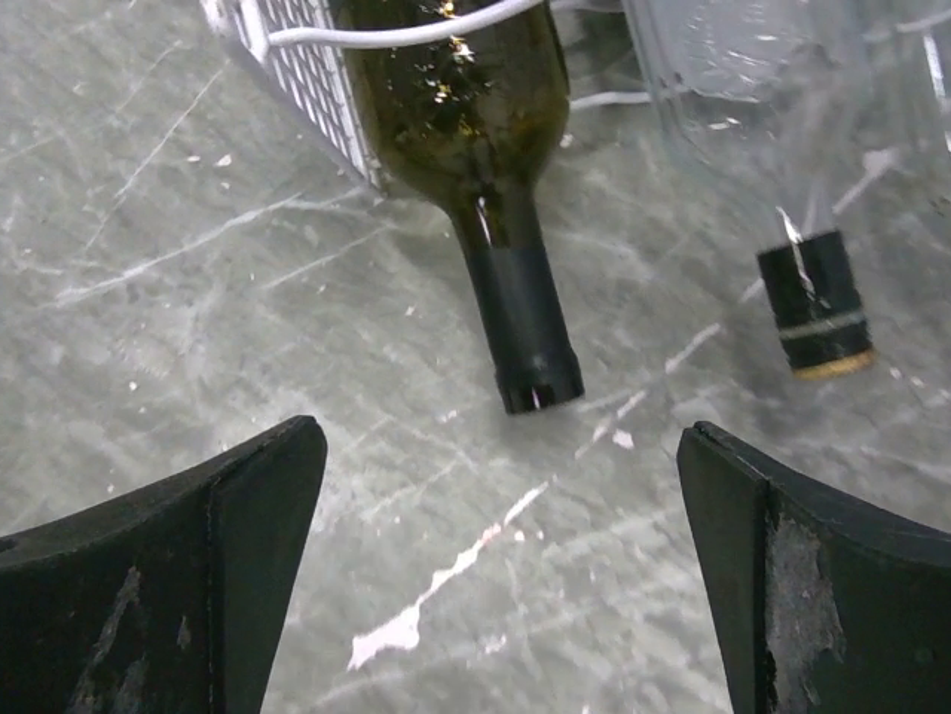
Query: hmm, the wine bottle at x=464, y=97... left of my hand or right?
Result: Left
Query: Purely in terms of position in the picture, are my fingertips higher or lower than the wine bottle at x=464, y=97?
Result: Lower
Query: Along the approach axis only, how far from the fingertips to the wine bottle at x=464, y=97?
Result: About 4 in
